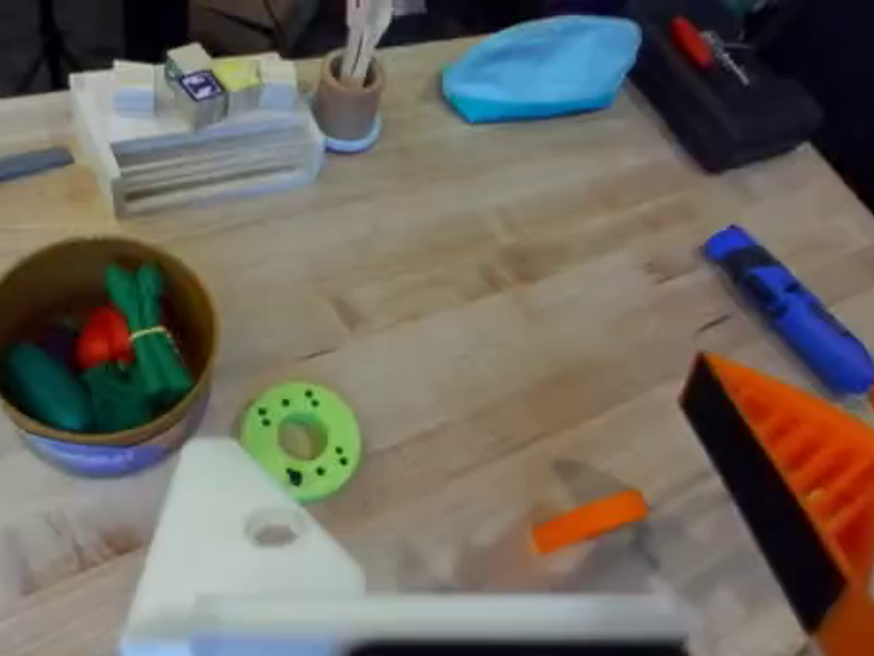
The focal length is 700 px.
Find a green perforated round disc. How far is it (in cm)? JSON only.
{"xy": [296, 401], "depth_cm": 51.4}
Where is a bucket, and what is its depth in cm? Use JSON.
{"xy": [52, 284], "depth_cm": 45.5}
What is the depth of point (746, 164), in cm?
81.6
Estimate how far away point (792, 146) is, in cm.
83.9
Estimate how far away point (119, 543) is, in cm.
45.6
